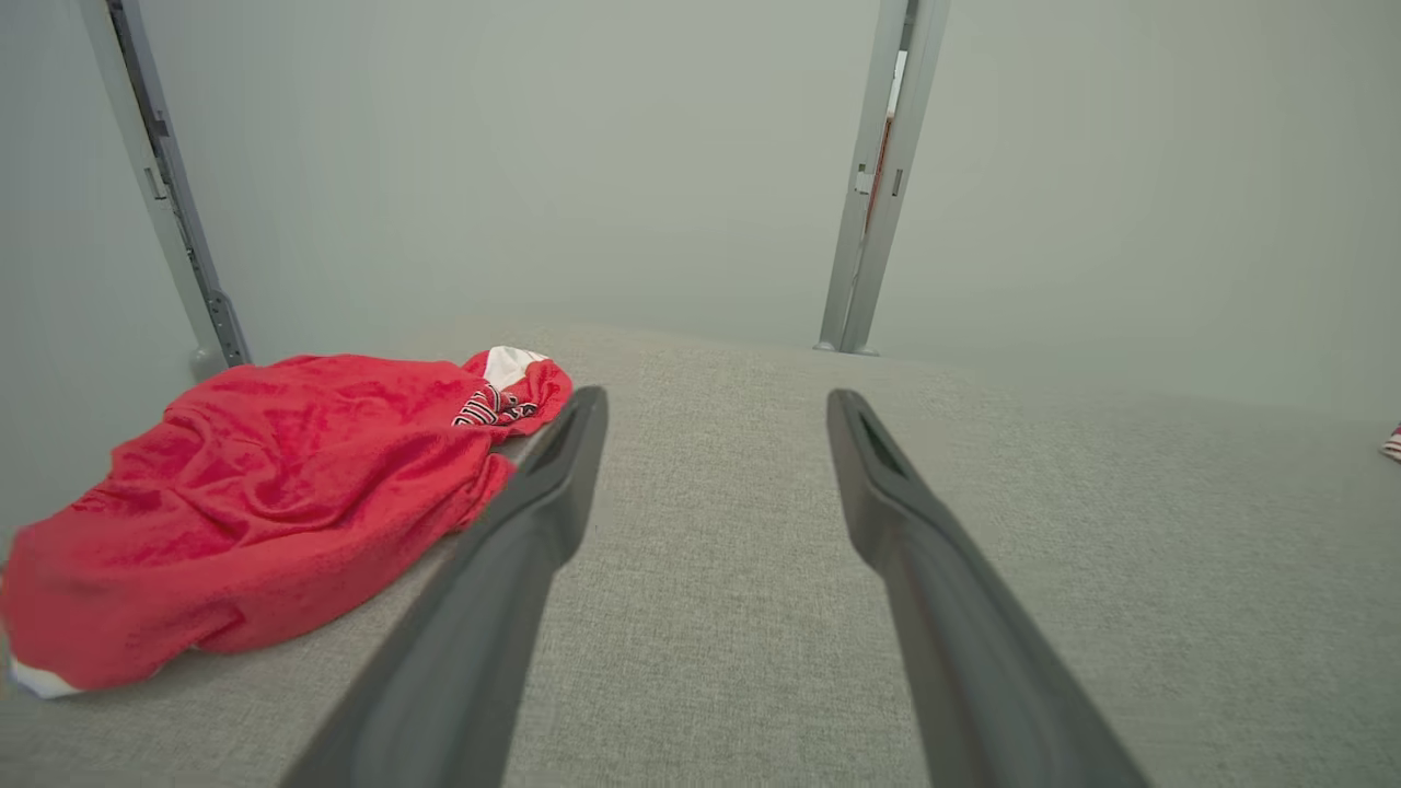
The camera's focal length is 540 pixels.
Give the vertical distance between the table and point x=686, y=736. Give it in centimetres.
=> Its height is 0.0 centimetres.
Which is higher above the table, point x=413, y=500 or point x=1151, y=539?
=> Point x=413, y=500 is higher.
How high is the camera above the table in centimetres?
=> It's 22.0 centimetres up.
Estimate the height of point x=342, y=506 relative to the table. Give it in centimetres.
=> Its height is 3.7 centimetres.
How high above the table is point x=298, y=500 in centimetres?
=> Its height is 4.1 centimetres.
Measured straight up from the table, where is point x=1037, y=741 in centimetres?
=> It's 16.2 centimetres up.
